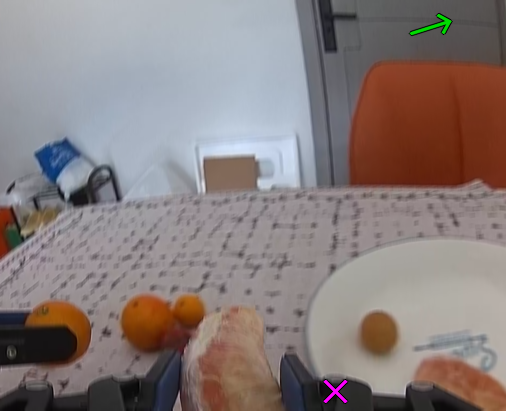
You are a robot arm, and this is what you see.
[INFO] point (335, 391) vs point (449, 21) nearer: point (335, 391)
